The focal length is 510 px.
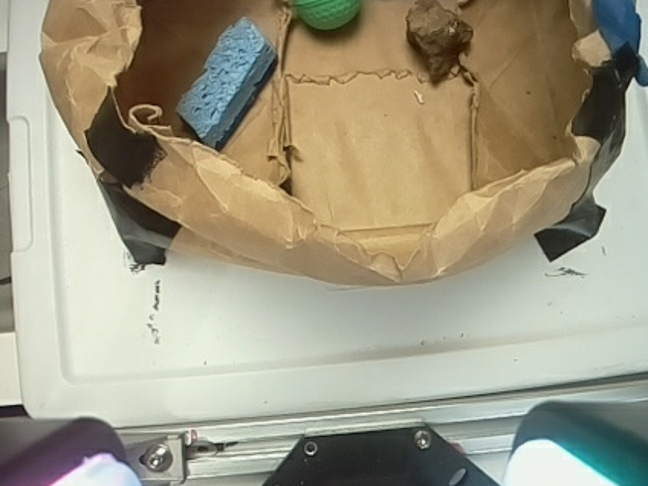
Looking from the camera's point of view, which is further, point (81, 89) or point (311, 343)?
point (311, 343)

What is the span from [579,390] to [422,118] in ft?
0.579

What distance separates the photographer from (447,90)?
0.969 feet

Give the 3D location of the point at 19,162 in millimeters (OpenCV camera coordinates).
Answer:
(-179, -48, 287)

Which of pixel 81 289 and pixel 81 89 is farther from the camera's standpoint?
pixel 81 289

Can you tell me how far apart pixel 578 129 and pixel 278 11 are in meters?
0.195

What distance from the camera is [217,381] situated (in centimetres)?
27.0

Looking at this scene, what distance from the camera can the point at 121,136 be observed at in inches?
6.71

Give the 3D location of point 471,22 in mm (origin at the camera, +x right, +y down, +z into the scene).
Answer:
(85, -128, 296)

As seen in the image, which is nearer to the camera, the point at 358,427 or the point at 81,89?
the point at 81,89

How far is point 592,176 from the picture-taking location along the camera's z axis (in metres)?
0.180

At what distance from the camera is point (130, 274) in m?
0.278

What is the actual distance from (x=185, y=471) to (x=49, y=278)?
0.434 ft

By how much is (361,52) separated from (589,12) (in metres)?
0.130

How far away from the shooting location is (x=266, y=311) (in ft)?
0.908

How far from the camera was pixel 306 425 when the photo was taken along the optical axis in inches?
10.56

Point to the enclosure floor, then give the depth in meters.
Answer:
(379, 139), 0.291 meters

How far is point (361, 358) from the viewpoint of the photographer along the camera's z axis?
0.274 meters
